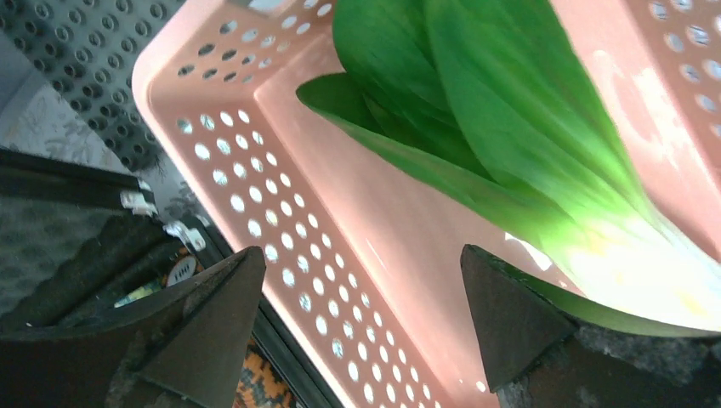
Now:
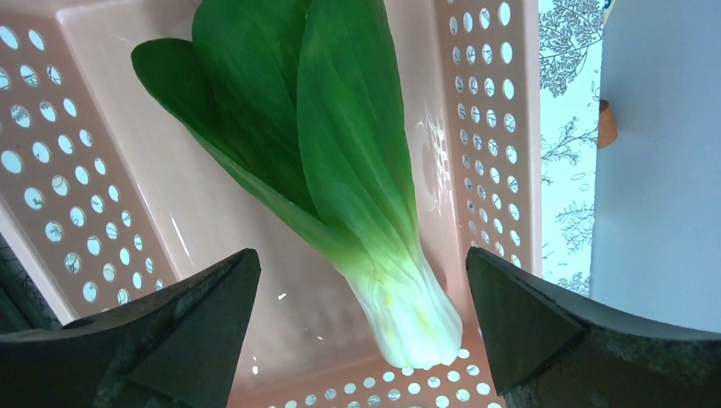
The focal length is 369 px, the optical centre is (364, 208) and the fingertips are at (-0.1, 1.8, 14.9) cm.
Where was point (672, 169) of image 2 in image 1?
out of view
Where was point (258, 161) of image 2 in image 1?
[417, 145]
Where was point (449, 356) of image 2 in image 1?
out of view
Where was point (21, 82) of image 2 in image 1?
[237, 148]
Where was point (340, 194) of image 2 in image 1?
[513, 149]
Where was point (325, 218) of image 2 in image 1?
[503, 182]
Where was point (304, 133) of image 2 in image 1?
[451, 90]
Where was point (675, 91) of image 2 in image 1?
out of view
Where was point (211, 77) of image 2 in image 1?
[360, 82]
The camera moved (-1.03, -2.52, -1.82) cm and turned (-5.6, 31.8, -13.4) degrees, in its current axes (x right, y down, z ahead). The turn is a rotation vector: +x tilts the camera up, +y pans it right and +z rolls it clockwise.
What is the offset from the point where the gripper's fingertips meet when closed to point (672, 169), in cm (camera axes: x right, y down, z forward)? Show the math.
In image 1: out of view, so can't triangulate
Depth ≈ 23.9 cm
Right of the camera ≈ 20.3 cm
Down from the camera ≈ -2.5 cm
From the fingertips = (right, down, depth) - fingertips = (20.3, -2.5, 23.9) - (-0.1, 1.8, 14.9) = (20.4, -4.3, 9.0) cm
Would the fingertips close on that exact spot? no
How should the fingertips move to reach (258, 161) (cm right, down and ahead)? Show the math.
In image 1: (417, 145)
Lens distortion: small
With the camera's turn undone = (417, 145) rotated by (5.6, -31.8, 13.4) degrees = (223, 90)
Disparity in y = 90 - 161 = -71 px
Pixels from centre = 90 - 208 = -118 px
Depth = (focal length × move down - pixels from centre × move ahead) / disparity = (369 × (-2.52) - (-118) × (-1.82)) / (-71) = (-929.88 - 214.76) / (-71) = -1144.64 / (-71) = 16.1 cm
Right of the camera = (x - centre x) × depth / focal length = (258 - 364) × 16.1 / 369 = -4.6 cm
Down from the camera = (y - centre y) × depth / focal length = (161 - 208) × 16.1 / 369 = -2.1 cm
From the fingertips = (right, down, depth) - fingertips = (-4.6, -2.1, 16.1) - (-0.1, 1.8, 14.9) = (-4.5, -3.9, 1.2) cm
Would the fingertips close on that exact spot? no
